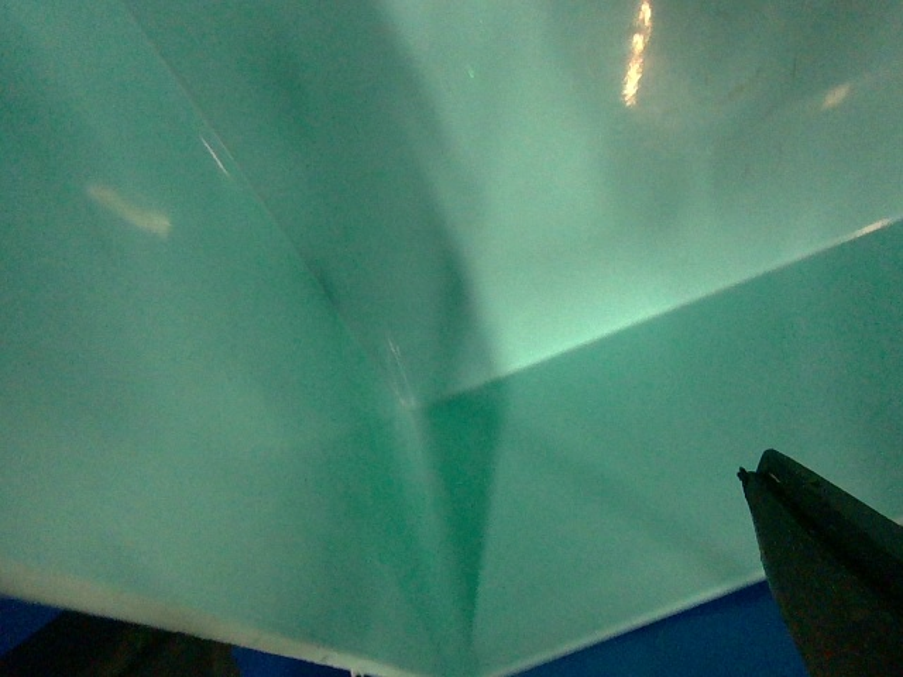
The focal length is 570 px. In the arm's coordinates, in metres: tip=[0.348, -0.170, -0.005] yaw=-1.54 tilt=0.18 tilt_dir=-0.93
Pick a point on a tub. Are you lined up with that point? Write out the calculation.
Tub: pixel (422, 281)
Going straight down, the gripper lands at: (443, 289)
Error right in the image: about -0.007 m
Error up in the image: about 0.004 m
Image right, in the arm's axes = (cos(yaw), sin(yaw)) = (cos(-1.54), sin(-1.54)) = (0.031, -1.000)
Image up, in the arm's axes = (-sin(yaw), cos(yaw)) = (1.000, 0.031)
Move = error right * image right + error up * image up = -0.007 * (0.031, -1.000) + 0.004 * (1.000, 0.031) = (0.004, 0.007) m
Goal = tip + move = (0.348, -0.170) + (0.004, 0.007) = (0.352, -0.163) m
Distance to move = sqrt(0.004^2 + 0.007^2) = 0.008 m
Lined up (within 0.02 m)? 0.008 < 0.02, so yes
